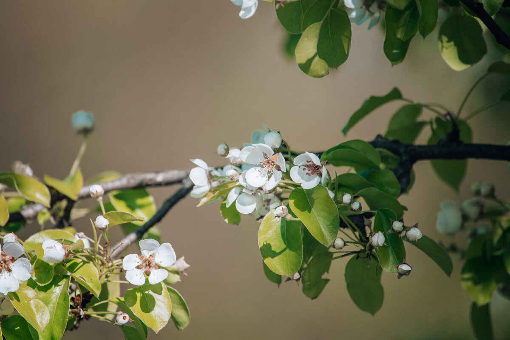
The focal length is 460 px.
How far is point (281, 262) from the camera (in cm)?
28.4
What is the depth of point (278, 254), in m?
0.285
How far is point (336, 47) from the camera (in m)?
0.320
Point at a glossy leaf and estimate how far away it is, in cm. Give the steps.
Position in the image: (281, 243)
Edge pixels: (272, 210), (288, 275)
Size in the image = √((288 − 272)² + (275 − 210)²) = 67 px
Physical size ≈ 4.2 cm
Depth = focal length × physical size ÷ size in the image = 460 × 4.2 ÷ 67 = 28.8 cm
